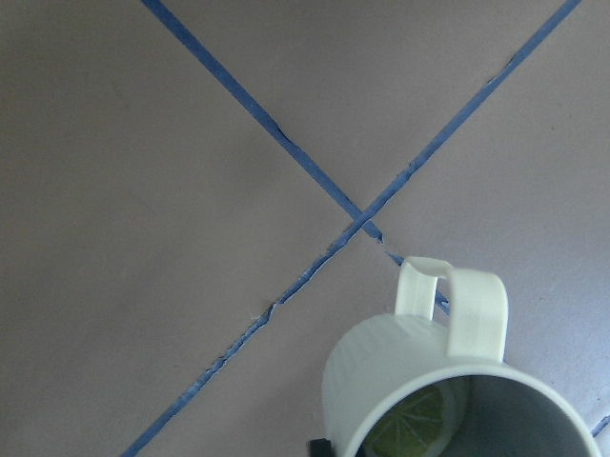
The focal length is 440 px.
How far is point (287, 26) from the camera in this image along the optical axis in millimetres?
343

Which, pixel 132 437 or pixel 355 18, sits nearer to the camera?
pixel 355 18

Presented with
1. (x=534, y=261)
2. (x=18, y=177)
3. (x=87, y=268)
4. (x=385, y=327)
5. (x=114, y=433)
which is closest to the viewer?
(x=385, y=327)

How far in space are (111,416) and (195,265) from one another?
153 millimetres

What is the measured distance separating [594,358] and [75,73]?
0.572 meters

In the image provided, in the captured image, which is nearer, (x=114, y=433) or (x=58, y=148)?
(x=58, y=148)

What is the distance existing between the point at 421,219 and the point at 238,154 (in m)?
0.174

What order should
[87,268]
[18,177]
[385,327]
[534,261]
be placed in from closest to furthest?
[385,327]
[18,177]
[87,268]
[534,261]

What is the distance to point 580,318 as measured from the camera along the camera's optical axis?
46.9cm

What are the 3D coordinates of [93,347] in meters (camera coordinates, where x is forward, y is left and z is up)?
(0.366, 0.175, -0.097)

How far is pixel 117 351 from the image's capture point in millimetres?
371

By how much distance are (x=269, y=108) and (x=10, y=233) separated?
21.9cm

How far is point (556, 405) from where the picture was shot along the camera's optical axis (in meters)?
0.159

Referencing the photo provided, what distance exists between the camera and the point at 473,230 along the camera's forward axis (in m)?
0.418

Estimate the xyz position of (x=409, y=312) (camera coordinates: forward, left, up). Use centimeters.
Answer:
(22.5, -5.3, -4.2)

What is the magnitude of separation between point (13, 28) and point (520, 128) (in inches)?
16.29

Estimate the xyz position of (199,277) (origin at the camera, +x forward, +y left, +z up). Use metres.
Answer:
(0.372, 0.089, -0.039)

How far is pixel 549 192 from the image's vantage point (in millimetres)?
426

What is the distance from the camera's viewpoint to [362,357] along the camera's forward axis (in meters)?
0.168

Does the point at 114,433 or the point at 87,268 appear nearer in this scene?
the point at 87,268

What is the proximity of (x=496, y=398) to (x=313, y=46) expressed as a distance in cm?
28.2

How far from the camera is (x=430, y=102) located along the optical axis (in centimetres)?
38.1

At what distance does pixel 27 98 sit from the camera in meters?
0.317
